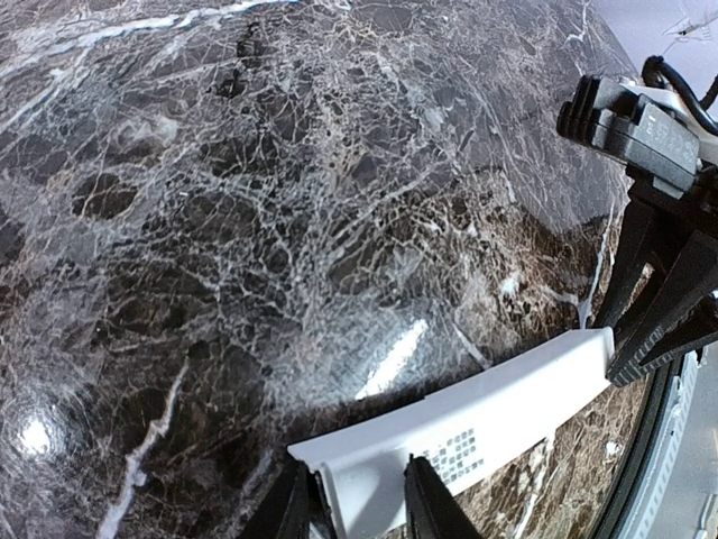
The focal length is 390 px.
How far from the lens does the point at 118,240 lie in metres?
0.10

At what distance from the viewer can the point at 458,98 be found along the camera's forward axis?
0.548ft

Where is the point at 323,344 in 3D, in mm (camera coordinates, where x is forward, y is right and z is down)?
(119, -8, 23)

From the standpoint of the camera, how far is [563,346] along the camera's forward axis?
5.53 inches

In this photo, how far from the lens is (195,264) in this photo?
0.10 meters

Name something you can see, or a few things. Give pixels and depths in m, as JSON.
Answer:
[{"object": "remote control", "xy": [505, 410], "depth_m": 0.112}]

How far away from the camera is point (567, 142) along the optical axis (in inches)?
8.24

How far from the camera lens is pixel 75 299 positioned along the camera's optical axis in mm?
88

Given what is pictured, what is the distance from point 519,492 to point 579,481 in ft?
0.19

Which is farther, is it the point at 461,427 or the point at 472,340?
the point at 472,340

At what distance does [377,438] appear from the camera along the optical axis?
96mm

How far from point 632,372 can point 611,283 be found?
0.04 metres

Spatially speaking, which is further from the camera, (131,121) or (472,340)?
(472,340)

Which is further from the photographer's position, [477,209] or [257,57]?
[477,209]

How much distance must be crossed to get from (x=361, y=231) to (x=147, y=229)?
0.07 meters

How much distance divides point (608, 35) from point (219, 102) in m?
0.48

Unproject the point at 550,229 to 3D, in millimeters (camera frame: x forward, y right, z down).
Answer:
(182, 105, -22)

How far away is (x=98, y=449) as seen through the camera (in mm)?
84
